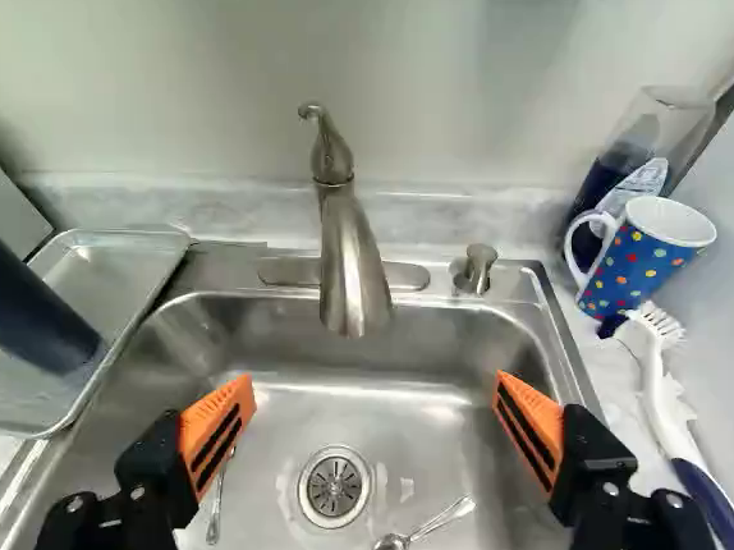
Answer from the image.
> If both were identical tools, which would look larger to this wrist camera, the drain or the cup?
The cup.
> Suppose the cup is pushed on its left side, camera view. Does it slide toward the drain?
No.
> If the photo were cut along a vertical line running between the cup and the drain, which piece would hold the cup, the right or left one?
Right.
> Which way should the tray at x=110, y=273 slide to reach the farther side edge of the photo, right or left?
Right.
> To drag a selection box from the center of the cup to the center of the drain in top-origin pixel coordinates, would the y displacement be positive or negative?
Positive.
